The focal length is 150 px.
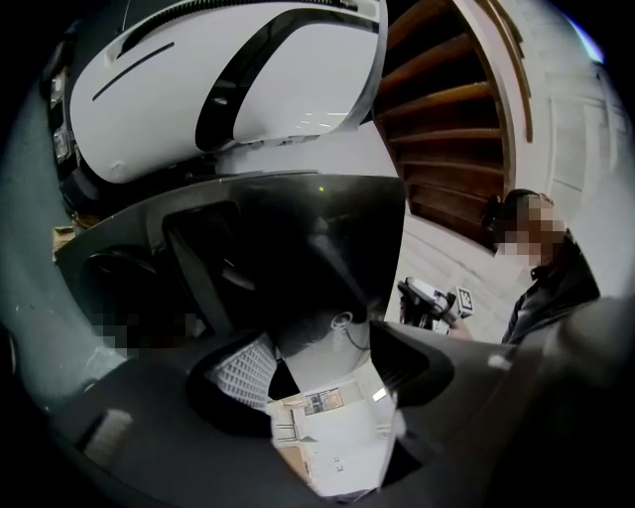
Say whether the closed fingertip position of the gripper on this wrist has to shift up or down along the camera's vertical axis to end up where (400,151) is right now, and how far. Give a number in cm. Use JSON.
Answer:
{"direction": "up", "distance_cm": 117.2}

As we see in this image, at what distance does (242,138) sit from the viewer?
31.8cm

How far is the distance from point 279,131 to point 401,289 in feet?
1.689

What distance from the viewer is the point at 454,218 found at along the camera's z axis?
4.252ft

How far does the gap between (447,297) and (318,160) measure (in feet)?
5.014

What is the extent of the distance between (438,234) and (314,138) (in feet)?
5.171

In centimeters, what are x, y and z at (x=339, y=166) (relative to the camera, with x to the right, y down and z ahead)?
(21.0, -90.3, 143.3)

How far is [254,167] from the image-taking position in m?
1.260

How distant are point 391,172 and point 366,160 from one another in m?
0.360

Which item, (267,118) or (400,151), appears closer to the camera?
(267,118)

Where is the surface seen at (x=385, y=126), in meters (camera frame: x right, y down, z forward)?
(0.703, -1.349, 1.244)

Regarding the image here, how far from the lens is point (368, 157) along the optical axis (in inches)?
56.27

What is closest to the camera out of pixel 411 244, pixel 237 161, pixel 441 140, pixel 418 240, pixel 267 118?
pixel 267 118

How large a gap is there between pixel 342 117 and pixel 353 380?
6.339 m

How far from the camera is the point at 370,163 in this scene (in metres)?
1.466

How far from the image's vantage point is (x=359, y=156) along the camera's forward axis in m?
1.408

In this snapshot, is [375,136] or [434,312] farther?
[375,136]

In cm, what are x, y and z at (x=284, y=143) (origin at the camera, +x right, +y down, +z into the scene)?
(-27.7, -85.0, 99.9)

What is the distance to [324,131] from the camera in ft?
1.234

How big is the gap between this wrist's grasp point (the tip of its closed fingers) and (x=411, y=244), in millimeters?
2470

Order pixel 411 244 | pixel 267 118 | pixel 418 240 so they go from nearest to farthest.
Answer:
pixel 267 118, pixel 418 240, pixel 411 244

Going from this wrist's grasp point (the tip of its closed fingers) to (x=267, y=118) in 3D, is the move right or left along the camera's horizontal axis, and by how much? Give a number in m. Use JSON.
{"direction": "left", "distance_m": 0.130}

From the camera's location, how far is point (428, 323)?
28.3cm

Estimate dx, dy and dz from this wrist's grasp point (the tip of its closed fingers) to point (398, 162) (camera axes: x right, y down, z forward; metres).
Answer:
(0.881, -1.075, 1.320)

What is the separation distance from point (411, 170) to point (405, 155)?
225mm

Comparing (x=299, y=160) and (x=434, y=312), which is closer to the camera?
(x=434, y=312)

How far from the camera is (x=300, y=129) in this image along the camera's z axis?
1.138 ft
